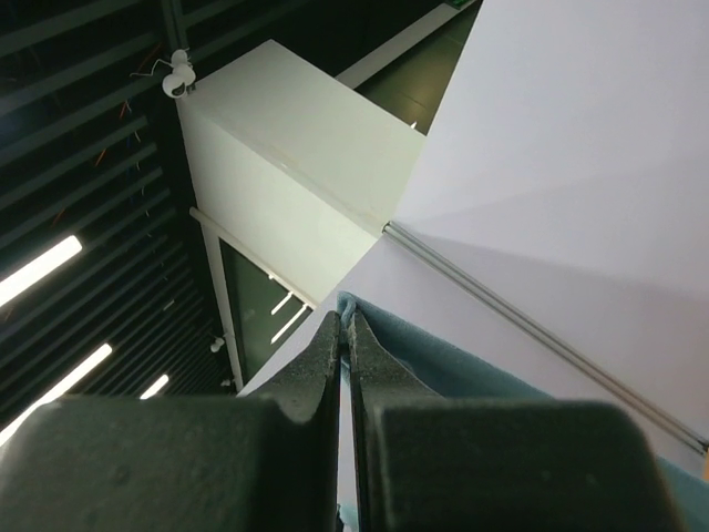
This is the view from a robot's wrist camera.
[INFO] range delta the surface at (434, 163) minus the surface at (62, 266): -1.07 m.
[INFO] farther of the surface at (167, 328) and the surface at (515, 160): The surface at (167, 328).
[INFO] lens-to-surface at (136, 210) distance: 2.26 m.
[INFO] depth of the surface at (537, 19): 0.67 m.
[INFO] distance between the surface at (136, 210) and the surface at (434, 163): 1.84 m.
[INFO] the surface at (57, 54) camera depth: 1.46 m.
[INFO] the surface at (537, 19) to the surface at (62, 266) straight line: 2.21 m.
